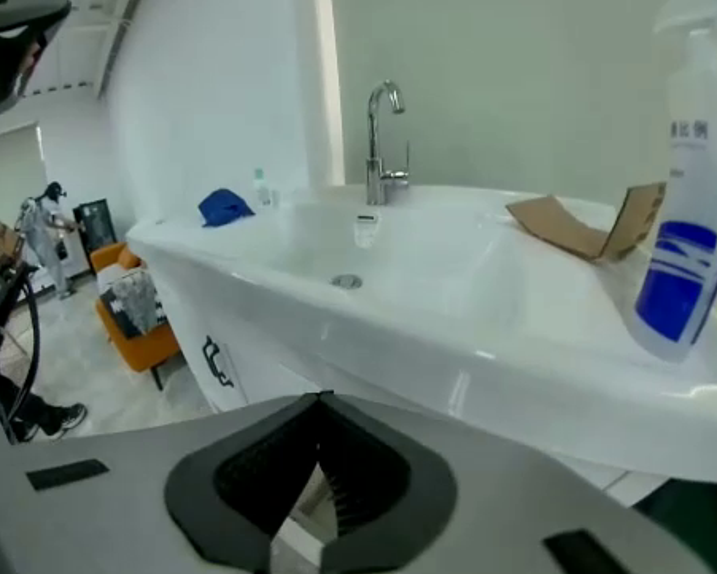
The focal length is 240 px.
distance from the crumpled blue cloth at 221,207 to the curved chrome tap at 377,177?
Answer:
42.1 centimeters
Depth estimate for the crumpled blue cloth at 221,207, please.
Answer:
55.9 centimeters
checking depth order, pixel 204,177 or the curved chrome tap at 377,177 nearer the camera?
Answer:
the curved chrome tap at 377,177
What's the depth of pixel 345,124 in this frame?
Answer:
72.8 centimeters
At what distance from the camera does pixel 387,140 appear?
Answer:
69.0 centimeters
Need the farther of pixel 108,304 and pixel 167,196 from the camera.
Answer:
pixel 167,196
From the camera, how far is pixel 298,112?
Answer:
60.5 centimeters
Tell me how far into the scene pixel 247,65 sits, measured from the camera.
Answer:
60.0 centimeters
